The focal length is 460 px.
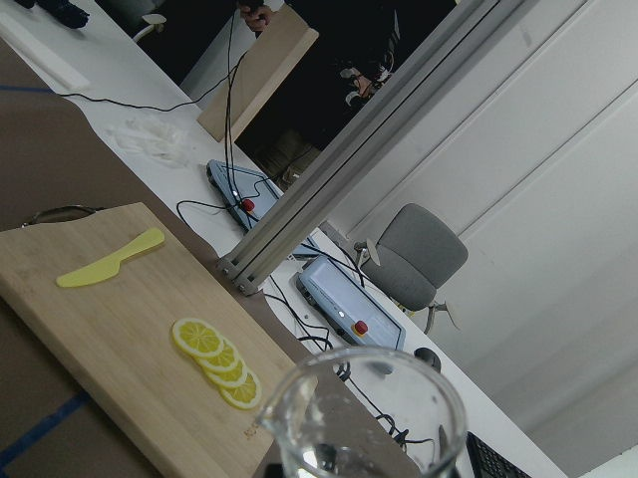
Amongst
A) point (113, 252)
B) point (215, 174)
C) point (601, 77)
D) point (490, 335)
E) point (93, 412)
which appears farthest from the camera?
point (490, 335)

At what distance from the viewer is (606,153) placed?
219.4 cm

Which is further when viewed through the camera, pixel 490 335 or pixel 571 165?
pixel 490 335

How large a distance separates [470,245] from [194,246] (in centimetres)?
206.7

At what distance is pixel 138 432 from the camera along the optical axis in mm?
390

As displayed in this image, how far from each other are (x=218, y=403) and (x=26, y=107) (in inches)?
18.84

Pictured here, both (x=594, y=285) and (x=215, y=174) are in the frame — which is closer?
(x=215, y=174)

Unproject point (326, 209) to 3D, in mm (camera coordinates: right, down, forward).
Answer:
(8, -36, 594)

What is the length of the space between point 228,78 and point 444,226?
1.274 metres

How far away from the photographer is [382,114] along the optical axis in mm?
550

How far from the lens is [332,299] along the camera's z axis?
1020mm

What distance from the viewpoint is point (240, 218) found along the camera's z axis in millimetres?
1003

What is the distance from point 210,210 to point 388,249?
128.6 centimetres

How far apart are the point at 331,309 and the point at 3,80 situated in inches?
27.24

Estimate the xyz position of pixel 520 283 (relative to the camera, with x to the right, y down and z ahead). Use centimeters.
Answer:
(107.0, 24.5, 245.9)

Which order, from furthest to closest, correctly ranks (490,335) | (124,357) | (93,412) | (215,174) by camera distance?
(490,335)
(215,174)
(124,357)
(93,412)

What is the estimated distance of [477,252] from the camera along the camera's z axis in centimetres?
247.2

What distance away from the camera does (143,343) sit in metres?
0.454

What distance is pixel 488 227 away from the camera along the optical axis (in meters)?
2.420

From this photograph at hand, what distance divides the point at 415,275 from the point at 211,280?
1.671 metres

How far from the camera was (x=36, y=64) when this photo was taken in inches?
36.02

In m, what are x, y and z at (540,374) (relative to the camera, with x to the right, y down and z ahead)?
(1.237, 0.772, 2.582)

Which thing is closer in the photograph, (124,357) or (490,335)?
(124,357)
